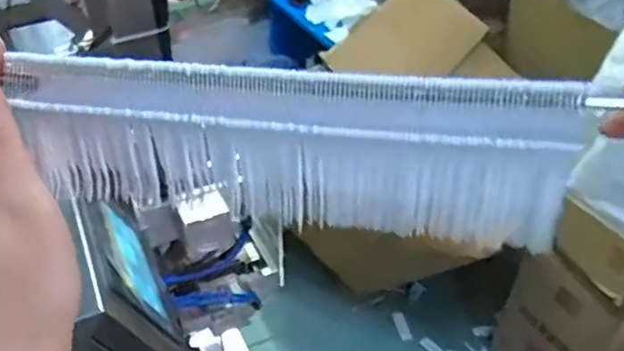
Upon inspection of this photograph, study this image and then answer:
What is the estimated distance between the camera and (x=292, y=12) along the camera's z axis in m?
2.301

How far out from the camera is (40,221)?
0.698ft

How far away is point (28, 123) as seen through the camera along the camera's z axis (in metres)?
0.263

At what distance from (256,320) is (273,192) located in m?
1.440

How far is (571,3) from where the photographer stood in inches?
77.89

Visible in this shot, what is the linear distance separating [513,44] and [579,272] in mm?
1084

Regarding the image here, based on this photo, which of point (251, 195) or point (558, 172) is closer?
point (558, 172)

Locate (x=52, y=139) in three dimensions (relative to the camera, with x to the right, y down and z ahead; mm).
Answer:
(-119, -16, 268)

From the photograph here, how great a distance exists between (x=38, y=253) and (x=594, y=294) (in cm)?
128.3

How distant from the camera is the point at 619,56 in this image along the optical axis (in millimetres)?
1128

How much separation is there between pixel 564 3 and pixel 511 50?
9.20 inches

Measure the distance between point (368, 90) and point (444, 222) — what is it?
0.068 m

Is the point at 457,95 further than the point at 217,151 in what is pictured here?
No

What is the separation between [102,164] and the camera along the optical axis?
0.275 meters

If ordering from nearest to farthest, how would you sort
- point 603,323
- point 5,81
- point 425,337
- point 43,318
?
point 43,318
point 5,81
point 603,323
point 425,337

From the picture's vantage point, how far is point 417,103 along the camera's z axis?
0.223 metres

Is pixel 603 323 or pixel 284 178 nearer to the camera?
pixel 284 178

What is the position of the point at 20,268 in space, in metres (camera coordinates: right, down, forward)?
(-0.103, 0.033, 0.206)

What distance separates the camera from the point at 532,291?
1.438m

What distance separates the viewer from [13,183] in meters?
0.210

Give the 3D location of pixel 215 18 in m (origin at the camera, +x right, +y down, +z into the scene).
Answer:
(-0.344, -0.561, 2.166)

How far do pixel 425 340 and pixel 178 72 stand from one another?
151.0cm

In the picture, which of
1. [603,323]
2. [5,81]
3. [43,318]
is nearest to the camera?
[43,318]
